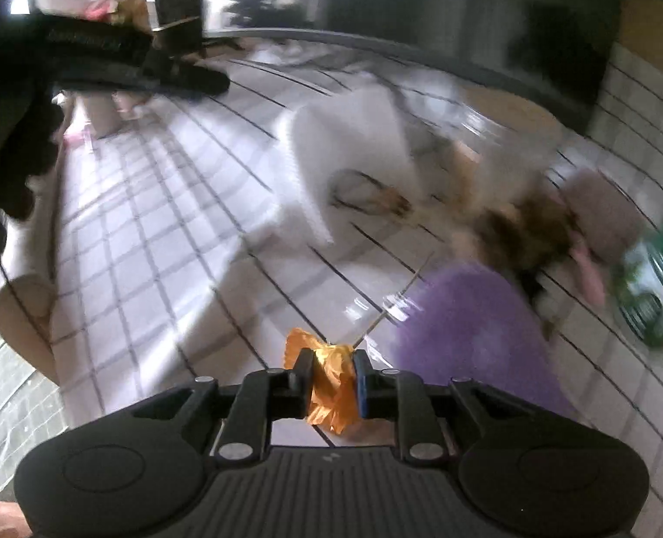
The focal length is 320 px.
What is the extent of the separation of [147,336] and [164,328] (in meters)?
0.015

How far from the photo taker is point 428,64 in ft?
0.887

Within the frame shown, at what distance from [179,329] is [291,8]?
17.79 inches

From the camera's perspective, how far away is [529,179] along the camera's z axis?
7.32 inches

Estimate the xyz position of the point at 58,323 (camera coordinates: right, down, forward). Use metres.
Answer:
(-0.246, 0.046, 0.211)

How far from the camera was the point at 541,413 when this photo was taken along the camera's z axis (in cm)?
6.0

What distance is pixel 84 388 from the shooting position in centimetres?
17.6

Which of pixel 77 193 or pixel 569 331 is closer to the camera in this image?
pixel 569 331

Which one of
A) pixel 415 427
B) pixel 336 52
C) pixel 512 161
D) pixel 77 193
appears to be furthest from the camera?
pixel 336 52

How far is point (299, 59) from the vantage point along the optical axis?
434mm

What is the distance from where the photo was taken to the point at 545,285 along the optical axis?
0.686 ft

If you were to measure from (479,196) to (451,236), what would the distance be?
55 mm

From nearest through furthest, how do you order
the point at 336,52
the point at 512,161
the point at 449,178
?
the point at 512,161 < the point at 449,178 < the point at 336,52

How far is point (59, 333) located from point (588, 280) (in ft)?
1.434

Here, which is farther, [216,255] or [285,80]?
[285,80]

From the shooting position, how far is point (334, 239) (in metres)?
0.246

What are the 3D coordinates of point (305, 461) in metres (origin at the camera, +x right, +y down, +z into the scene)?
(-0.005, 0.036, 0.052)

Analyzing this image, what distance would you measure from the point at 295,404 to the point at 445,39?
1.065 feet

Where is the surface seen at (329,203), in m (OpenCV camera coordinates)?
(-0.001, -0.052, 0.256)

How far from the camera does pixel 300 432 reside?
0.161m

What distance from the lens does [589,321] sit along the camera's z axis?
0.611ft

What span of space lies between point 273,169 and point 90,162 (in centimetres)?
37.3

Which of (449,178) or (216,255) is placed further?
(449,178)
